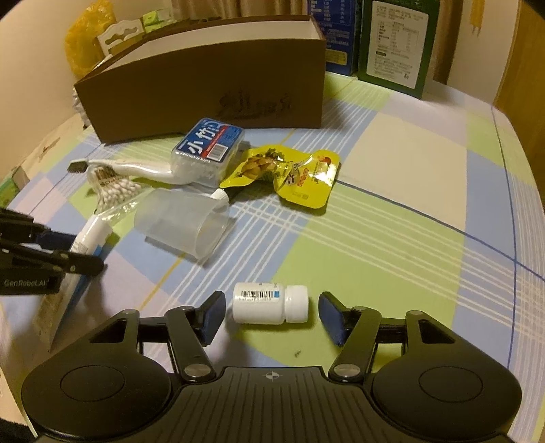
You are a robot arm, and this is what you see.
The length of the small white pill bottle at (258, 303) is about 4.1 cm.
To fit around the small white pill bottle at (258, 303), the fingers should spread 2.3 cm.
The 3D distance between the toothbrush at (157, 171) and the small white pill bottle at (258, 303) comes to 18.1 cm.
